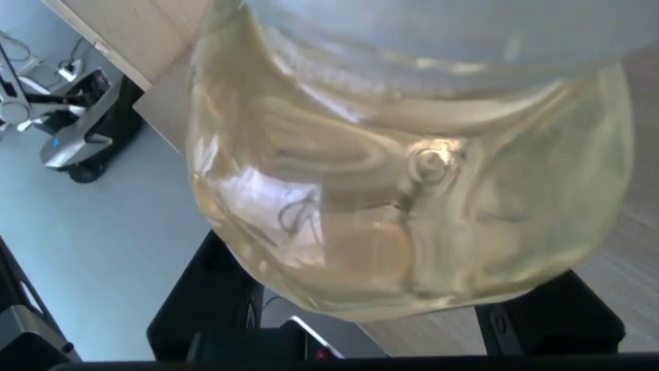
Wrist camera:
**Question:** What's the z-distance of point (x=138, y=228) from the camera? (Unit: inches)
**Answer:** The z-distance from the camera to point (x=138, y=228) is 58.7 in.

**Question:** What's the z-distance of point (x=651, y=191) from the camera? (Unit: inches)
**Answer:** The z-distance from the camera to point (x=651, y=191) is 13.2 in.

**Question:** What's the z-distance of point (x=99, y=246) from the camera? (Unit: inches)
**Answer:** The z-distance from the camera to point (x=99, y=246) is 59.5 in.

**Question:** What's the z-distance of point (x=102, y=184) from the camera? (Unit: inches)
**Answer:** The z-distance from the camera to point (x=102, y=184) is 66.8 in.

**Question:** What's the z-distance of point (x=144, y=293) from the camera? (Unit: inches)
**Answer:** The z-distance from the camera to point (x=144, y=293) is 52.1 in.

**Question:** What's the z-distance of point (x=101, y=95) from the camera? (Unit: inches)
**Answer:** The z-distance from the camera to point (x=101, y=95) is 63.7 in.

